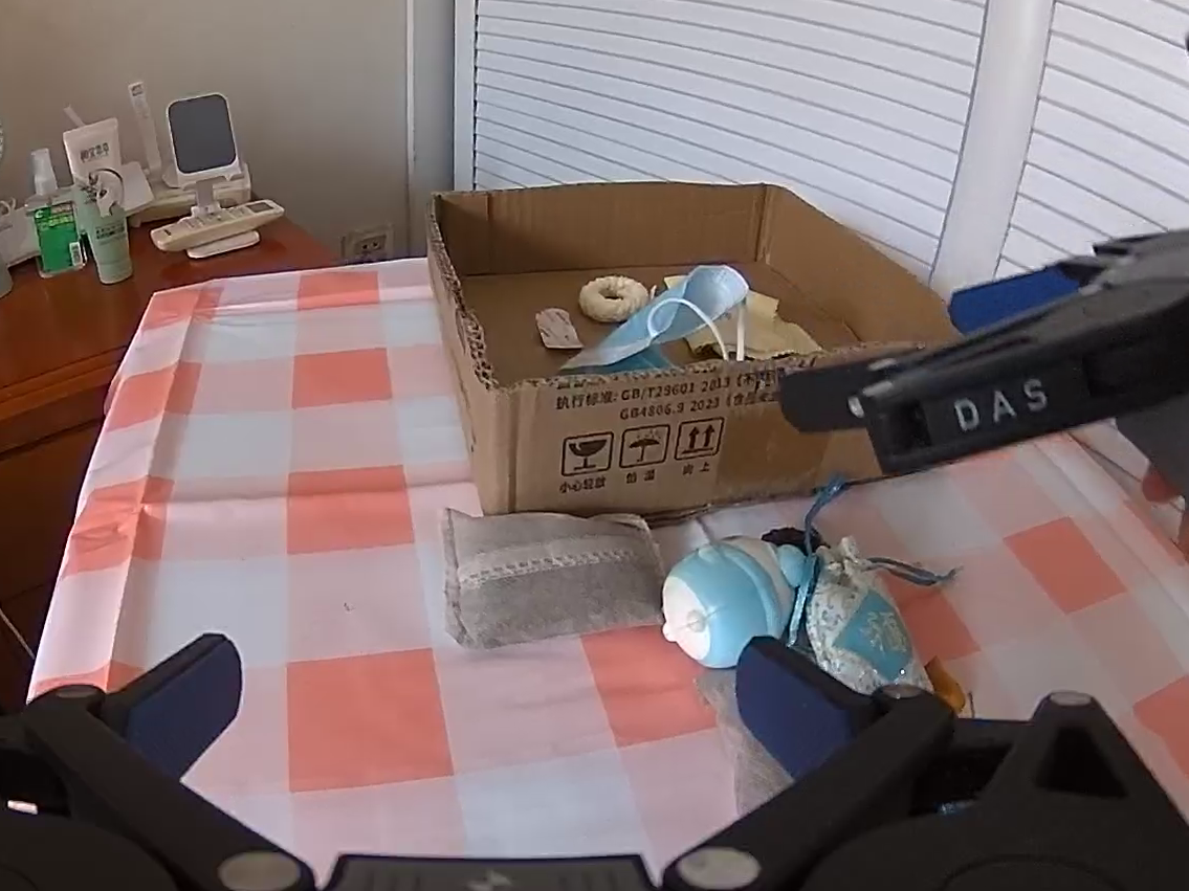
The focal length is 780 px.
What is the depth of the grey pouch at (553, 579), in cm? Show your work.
Real size ≈ 4.9 cm
Opposite edges: (553, 513), (553, 637)
Apparent size = 637 − 513 = 124 px
Distance = focal length × real size / apparent size = 780 × 4.9 / 124 = 30.8 cm
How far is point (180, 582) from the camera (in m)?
0.304
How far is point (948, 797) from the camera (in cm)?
8.0
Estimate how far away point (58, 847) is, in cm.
5.7
